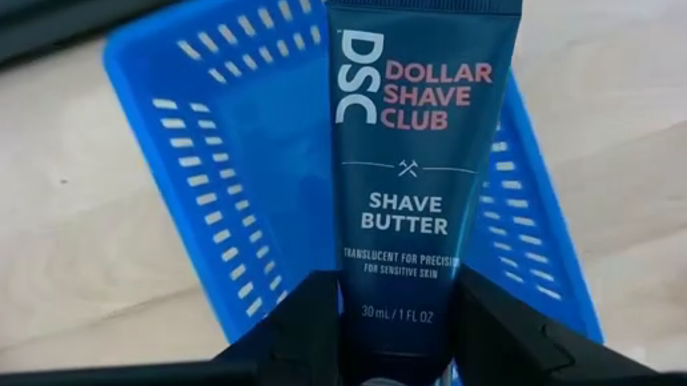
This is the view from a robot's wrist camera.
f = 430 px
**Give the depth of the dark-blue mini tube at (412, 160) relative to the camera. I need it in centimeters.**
8.0cm or so.

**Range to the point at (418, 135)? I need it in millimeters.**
Close to 79mm.

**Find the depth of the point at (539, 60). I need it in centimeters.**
Around 18.6cm.

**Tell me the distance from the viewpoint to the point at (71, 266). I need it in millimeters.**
Close to 199mm.

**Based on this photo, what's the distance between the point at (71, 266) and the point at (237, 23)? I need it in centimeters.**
It comes to 13.9cm.

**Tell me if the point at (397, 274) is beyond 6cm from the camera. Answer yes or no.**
Yes.

